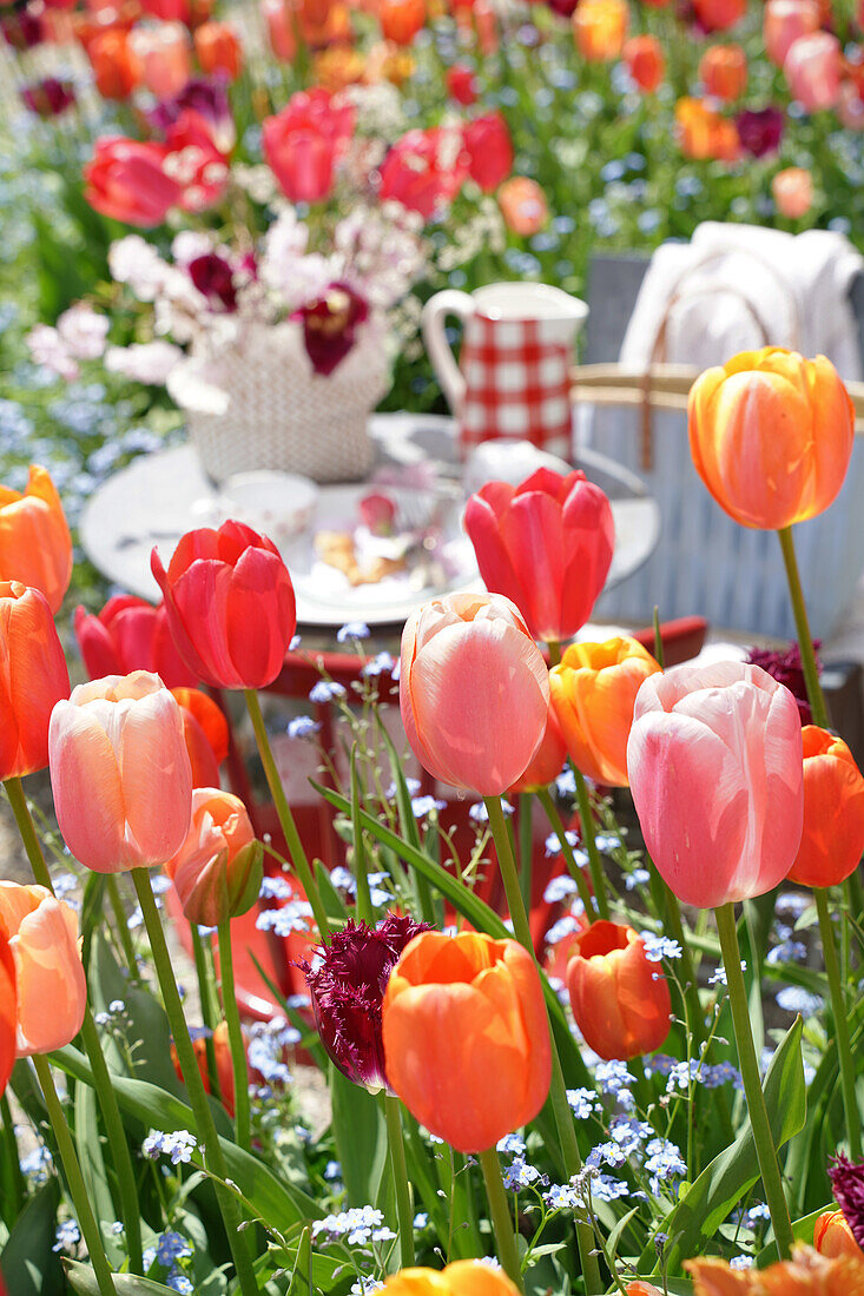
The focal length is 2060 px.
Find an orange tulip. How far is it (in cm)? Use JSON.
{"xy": [466, 1036], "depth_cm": 59.4}
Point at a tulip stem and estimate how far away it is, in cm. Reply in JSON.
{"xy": [752, 1080], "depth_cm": 67.0}
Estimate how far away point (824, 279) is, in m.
2.50
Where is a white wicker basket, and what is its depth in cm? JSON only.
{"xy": [285, 404], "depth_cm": 205.6}
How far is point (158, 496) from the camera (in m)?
2.12
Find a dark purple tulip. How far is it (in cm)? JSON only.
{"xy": [357, 993], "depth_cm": 67.4}
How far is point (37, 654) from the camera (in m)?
0.71
